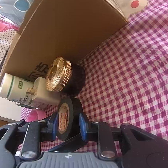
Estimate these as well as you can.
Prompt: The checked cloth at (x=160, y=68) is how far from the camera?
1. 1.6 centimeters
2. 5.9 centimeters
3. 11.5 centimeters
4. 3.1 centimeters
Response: 3. 11.5 centimeters

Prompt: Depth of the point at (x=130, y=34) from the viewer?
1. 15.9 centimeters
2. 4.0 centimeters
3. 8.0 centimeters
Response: 1. 15.9 centimeters

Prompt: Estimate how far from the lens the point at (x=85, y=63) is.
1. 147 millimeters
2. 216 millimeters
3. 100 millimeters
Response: 2. 216 millimeters

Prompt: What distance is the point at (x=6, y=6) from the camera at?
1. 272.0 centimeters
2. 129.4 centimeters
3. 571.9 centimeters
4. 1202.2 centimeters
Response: 2. 129.4 centimeters

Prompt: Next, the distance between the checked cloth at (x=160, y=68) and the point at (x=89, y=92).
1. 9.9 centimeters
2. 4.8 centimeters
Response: 1. 9.9 centimeters

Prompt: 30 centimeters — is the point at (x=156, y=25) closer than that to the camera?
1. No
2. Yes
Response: 2. Yes

